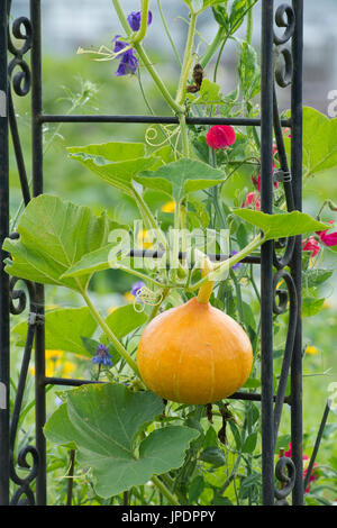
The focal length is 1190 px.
estimated width of the large lobed leaf @ [117, 436] ... 0.19 metres.
the orange squash @ [194, 354] width, estimated ... 0.15 metres.
the large lobed leaf @ [117, 436]–the black metal bar @ [156, 120] distance ... 0.45 metres.
length estimate for the black metal bar @ [156, 120] ... 0.36 metres.
range to the large lobed leaf @ [117, 436] ... 1.64 metres.
